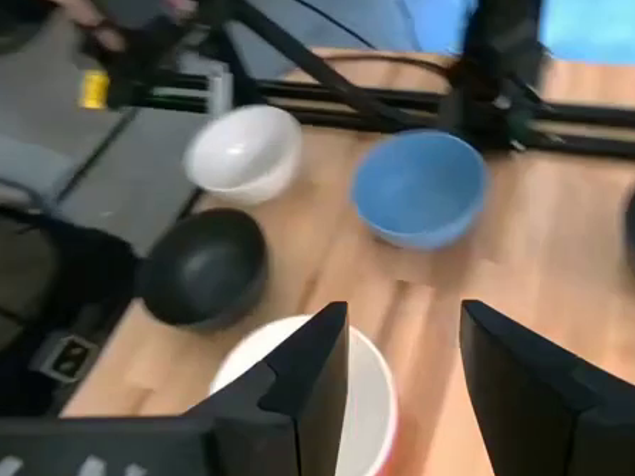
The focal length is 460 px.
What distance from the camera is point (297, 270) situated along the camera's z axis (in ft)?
1.896

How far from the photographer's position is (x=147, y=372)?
1.819 ft

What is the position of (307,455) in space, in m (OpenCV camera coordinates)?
(-0.001, 0.030, 0.064)

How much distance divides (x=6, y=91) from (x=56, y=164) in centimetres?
231.1

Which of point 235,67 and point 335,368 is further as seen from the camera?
point 235,67

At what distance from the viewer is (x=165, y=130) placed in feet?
7.432

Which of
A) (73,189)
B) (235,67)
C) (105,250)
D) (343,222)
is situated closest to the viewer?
(343,222)

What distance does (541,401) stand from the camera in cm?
6.3

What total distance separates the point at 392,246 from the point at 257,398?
504mm

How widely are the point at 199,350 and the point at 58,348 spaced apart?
0.493ft

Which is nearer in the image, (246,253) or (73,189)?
(246,253)

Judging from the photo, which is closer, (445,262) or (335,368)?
(335,368)

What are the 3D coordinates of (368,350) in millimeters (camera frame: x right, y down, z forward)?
(42, 91, 373)

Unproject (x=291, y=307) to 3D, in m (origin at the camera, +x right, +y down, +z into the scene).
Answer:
(-0.028, 0.082, 0.549)

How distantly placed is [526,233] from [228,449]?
540 millimetres

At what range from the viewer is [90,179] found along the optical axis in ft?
7.220

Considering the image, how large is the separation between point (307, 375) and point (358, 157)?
608 millimetres

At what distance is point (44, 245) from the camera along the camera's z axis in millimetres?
980

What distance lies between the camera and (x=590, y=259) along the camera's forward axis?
1.561ft

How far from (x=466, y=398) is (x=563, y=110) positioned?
1.314ft

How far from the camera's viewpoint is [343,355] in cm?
9.1

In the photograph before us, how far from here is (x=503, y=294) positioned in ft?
1.584

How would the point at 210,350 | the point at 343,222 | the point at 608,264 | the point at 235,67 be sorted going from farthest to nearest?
the point at 235,67, the point at 343,222, the point at 210,350, the point at 608,264
